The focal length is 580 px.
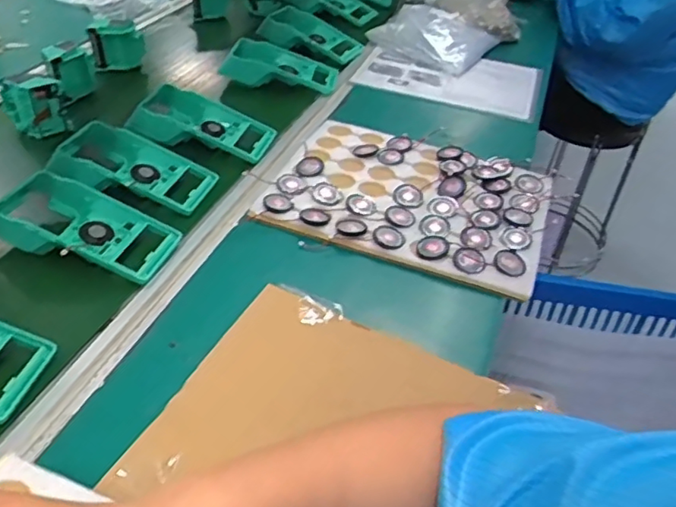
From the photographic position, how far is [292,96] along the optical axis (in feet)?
3.200

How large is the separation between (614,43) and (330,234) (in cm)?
102.8

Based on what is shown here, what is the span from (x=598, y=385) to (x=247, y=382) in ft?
2.597

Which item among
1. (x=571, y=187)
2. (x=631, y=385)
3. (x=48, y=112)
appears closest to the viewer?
(x=48, y=112)

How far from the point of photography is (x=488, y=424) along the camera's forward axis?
0.364 m

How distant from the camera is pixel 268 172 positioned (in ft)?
2.494

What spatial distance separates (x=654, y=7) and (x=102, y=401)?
141.8cm

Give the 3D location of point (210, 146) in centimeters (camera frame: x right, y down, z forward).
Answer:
(-17.4, -14.7, 79.6)

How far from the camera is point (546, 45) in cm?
127.3

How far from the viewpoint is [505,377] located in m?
1.077

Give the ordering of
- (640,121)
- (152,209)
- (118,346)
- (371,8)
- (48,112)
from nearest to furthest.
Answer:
(118,346)
(152,209)
(48,112)
(371,8)
(640,121)

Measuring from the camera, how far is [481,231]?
0.681m

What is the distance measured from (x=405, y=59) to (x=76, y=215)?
2.265 ft

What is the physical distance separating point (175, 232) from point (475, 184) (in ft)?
1.253

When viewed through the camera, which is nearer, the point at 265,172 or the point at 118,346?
the point at 118,346

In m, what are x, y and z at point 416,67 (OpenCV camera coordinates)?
(0.147, -0.350, 1.078)

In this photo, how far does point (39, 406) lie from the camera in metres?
0.482

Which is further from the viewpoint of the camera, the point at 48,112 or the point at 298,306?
the point at 48,112

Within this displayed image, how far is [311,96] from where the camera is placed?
95.5cm

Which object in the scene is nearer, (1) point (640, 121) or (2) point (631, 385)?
(2) point (631, 385)

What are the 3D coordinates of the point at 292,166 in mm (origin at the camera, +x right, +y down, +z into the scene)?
(-60, -115, 762)

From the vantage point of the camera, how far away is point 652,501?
0.868ft

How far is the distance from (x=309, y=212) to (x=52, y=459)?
0.358m
